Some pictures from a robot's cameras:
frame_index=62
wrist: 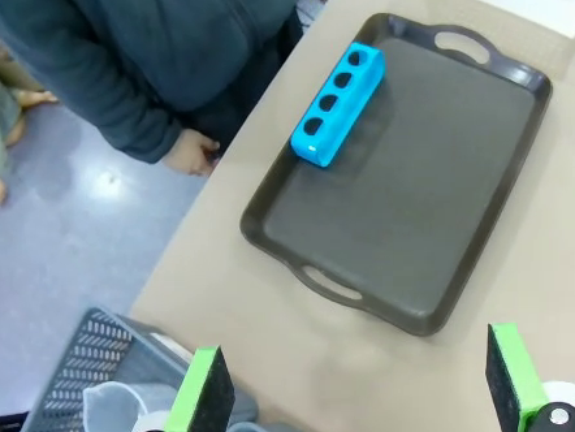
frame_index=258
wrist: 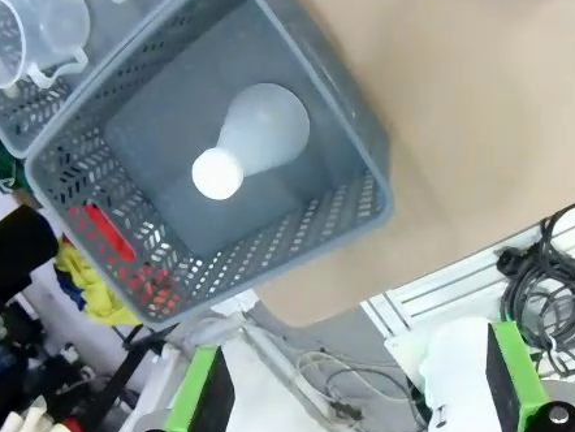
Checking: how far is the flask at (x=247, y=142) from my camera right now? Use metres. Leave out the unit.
0.386

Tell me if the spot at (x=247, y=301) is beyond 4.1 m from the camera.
Nope.

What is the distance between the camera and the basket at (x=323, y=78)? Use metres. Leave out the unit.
0.328

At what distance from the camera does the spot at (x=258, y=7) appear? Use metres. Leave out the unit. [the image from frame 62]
0.643

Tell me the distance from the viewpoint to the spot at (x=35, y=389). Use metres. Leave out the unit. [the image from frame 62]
1.672

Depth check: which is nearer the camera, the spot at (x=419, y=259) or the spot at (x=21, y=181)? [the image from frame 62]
spot at (x=419, y=259)

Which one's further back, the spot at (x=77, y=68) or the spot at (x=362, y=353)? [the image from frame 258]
spot at (x=362, y=353)

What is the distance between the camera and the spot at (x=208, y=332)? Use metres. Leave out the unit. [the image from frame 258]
1.909

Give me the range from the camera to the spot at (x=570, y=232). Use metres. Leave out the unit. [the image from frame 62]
0.518

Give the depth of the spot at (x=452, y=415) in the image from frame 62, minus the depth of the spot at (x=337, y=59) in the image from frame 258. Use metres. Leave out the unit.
0.079

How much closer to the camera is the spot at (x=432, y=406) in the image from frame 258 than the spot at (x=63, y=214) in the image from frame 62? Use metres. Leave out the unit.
1.267

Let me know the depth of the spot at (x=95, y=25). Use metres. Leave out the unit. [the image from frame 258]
0.469

